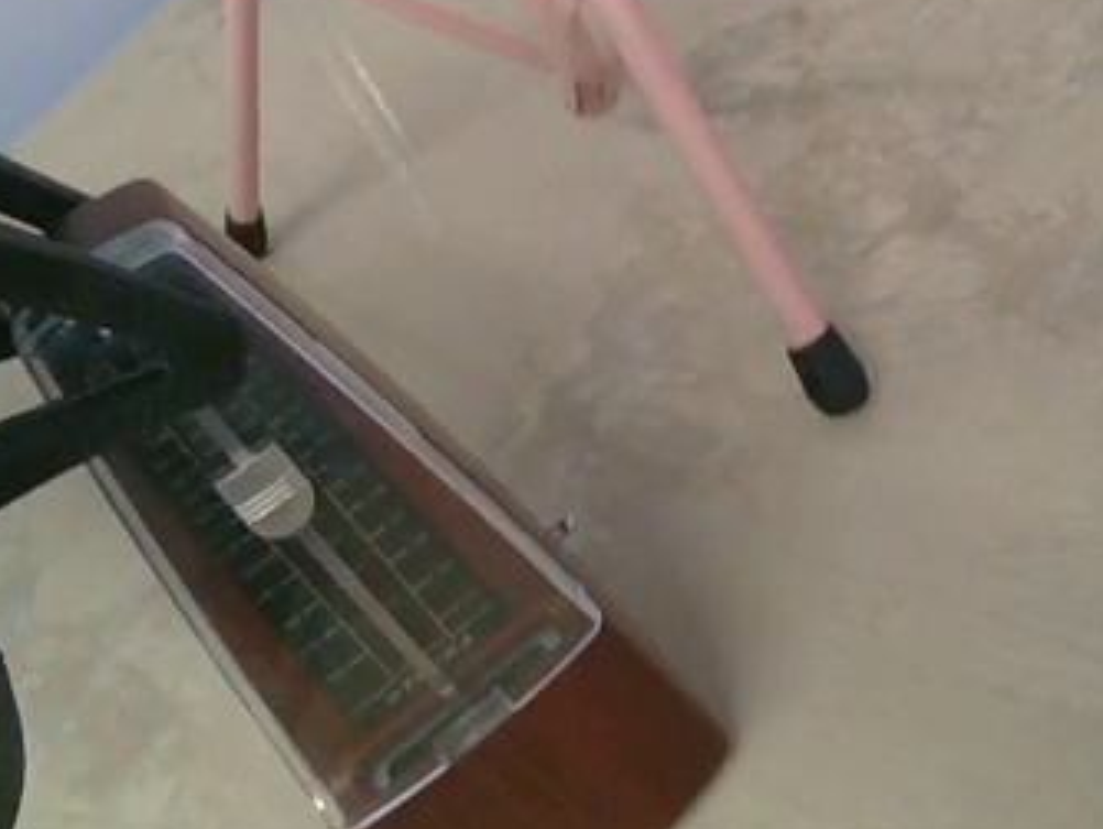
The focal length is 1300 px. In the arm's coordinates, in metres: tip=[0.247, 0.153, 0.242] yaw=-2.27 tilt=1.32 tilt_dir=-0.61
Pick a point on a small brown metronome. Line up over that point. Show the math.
Small brown metronome: at (493, 744)
Going straight down, the gripper lands: below the image
Gap right in the image ≈ -0.089 m
Gap up in the image ≈ 0.096 m
Image right, in the arm's axes = (cos(yaw), sin(yaw)) = (cos(-2.27), sin(-2.27)) = (-0.644, -0.765)
Image up, in the arm's axes = (-sin(yaw), cos(yaw)) = (0.765, -0.644)
Move = gap right × image right + gap up × image up = -0.089 × (-0.644, -0.765) + 0.096 × (0.765, -0.644) = (0.131, 0.006) m
Goal = tip + move = (0.247, 0.153) + (0.131, 0.006) = (0.378, 0.159) m
Distance to move = √(0.131² + 0.006²) = 0.131 m
Already lined up (within 0.02 m)? 0.131 ≥ 0.02, so no
